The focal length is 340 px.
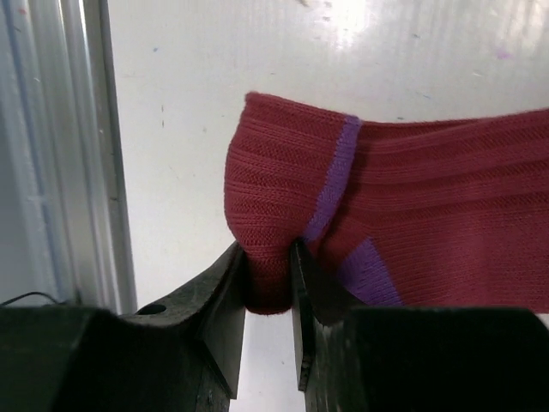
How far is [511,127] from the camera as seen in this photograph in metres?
0.12

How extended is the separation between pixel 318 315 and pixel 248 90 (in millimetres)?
117

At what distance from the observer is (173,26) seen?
0.533 ft

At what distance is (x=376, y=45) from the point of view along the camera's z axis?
5.07 inches

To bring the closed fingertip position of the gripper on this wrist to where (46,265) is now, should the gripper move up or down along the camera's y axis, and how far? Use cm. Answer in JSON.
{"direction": "down", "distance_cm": 2.9}

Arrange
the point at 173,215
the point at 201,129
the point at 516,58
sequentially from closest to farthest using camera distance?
the point at 516,58 → the point at 201,129 → the point at 173,215

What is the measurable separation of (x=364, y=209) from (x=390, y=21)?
74mm

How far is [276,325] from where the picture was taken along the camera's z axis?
0.610ft

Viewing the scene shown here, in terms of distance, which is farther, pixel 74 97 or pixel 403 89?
pixel 74 97

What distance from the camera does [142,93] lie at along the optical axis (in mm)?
181

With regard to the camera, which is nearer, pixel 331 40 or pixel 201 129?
pixel 331 40

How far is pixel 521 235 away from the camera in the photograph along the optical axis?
0.401ft

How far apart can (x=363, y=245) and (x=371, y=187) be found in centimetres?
2.6

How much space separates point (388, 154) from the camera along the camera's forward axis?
0.447 feet

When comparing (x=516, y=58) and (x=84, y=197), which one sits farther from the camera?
(x=84, y=197)

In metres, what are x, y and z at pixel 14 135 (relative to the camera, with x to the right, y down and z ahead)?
(-0.183, -0.047, 0.228)

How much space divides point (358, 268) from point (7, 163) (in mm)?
256

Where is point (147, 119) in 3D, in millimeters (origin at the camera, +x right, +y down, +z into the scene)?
(-73, -46, 185)

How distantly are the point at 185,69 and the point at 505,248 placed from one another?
16.1 centimetres

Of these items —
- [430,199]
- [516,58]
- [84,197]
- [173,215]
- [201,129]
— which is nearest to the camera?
[516,58]

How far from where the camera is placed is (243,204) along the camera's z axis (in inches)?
5.21

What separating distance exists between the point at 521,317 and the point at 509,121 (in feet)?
0.35

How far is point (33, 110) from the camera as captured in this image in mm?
215

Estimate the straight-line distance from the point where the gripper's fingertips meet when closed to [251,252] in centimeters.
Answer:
1.7

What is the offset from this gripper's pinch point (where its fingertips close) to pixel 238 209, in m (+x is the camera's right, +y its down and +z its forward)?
(-0.012, -0.017, -0.017)

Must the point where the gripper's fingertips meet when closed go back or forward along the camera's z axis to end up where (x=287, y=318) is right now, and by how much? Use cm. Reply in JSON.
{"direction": "forward", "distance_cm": 3.2}

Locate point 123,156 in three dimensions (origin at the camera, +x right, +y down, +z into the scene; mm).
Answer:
(-94, -28, 199)
